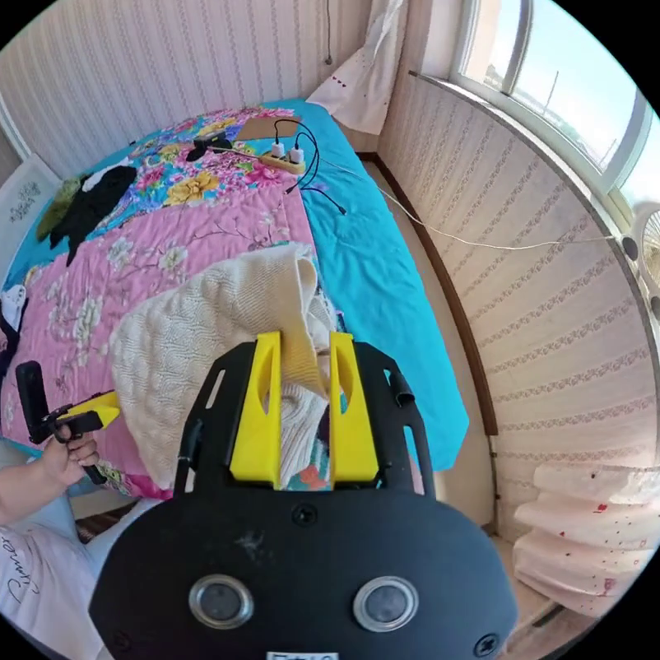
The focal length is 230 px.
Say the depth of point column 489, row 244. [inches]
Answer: 32.6
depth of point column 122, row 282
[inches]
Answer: 18.8
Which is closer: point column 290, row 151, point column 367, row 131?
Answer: point column 290, row 151
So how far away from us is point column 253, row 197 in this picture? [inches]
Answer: 24.6
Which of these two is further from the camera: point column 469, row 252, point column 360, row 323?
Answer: point column 469, row 252
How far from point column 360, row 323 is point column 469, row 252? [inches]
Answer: 32.0
